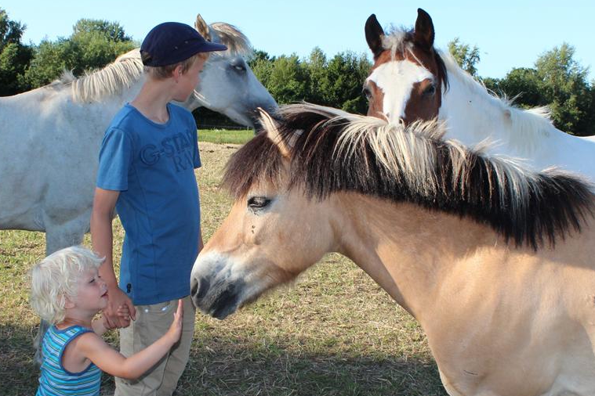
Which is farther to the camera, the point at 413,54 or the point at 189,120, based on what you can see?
the point at 413,54

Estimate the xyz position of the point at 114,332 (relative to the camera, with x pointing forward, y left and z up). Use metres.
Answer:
(4.80, 1.52, -1.11)

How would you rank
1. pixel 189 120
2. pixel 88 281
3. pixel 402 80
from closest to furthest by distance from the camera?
pixel 88 281 < pixel 189 120 < pixel 402 80

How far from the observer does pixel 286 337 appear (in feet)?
15.7

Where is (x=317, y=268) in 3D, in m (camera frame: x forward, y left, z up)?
(6.68, -0.21, -0.80)

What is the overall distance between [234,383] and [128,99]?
2236 mm

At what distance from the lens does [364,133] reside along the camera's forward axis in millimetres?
2157

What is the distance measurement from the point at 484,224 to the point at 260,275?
0.84m

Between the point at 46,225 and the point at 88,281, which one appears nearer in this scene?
the point at 88,281

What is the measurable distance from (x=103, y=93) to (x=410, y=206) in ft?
9.66

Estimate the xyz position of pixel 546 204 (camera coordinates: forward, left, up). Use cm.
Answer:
(215, -88, -2)

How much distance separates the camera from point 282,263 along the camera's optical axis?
2.20 meters

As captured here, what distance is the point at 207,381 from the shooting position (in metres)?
4.02

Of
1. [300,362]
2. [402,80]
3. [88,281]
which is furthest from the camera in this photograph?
[300,362]

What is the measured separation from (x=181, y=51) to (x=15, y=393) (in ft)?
8.86

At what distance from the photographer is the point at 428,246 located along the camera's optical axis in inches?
86.6

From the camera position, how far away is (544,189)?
7.19ft

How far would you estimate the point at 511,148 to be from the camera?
143 inches

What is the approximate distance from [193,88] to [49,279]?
960mm

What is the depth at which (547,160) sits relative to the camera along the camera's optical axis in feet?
11.8

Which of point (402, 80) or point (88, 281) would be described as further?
point (402, 80)

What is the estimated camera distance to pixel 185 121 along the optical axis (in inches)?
103

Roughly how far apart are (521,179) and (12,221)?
348cm
